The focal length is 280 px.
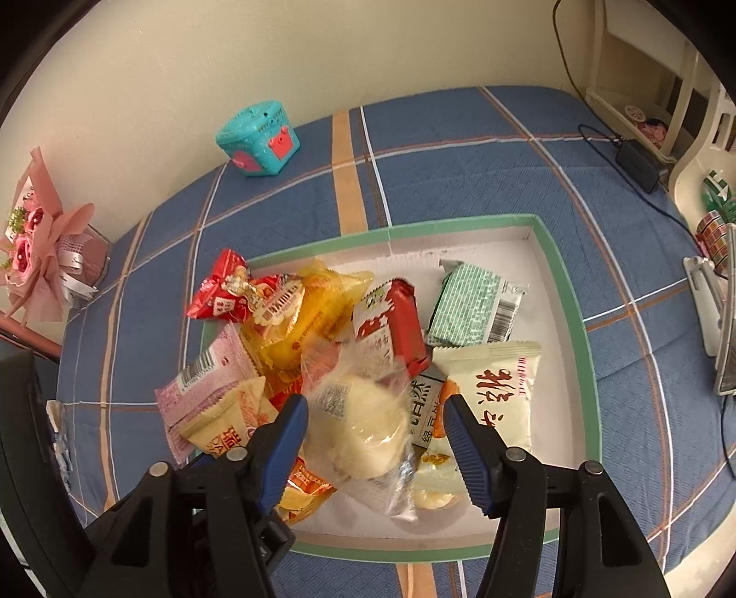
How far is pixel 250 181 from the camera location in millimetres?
326

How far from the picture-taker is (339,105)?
356mm

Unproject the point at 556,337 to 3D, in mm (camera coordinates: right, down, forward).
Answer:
(135, 10, 177)

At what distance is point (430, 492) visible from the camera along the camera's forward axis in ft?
0.438

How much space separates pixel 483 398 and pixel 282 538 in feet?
0.377

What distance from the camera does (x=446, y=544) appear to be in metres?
0.142

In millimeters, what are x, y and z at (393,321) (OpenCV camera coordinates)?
(12, -1, 167)

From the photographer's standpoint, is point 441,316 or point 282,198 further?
point 282,198

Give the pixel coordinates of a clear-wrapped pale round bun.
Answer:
(368, 428)

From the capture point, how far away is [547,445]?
0.155m

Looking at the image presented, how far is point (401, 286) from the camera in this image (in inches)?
7.05

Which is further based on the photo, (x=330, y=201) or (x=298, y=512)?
(x=330, y=201)

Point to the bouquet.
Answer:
(37, 239)

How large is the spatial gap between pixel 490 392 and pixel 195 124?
55.9 centimetres

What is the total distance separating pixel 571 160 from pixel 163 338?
1.738 feet

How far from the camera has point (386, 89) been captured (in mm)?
335

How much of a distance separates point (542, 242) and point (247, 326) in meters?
0.227

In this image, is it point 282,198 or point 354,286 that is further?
point 282,198

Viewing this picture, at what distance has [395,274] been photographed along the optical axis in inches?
8.85
